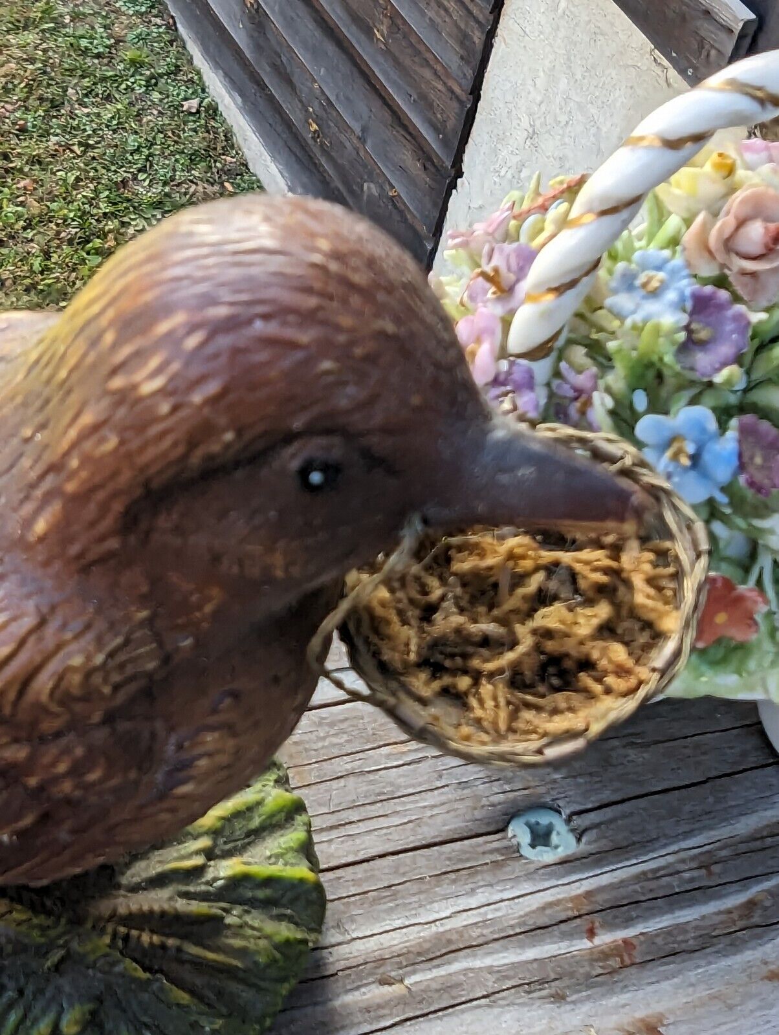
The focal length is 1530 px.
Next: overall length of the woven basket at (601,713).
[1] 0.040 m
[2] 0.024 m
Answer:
[1] 0.040 m
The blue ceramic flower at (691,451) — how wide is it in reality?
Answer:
0.014 m
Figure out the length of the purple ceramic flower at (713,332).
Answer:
0.012 m
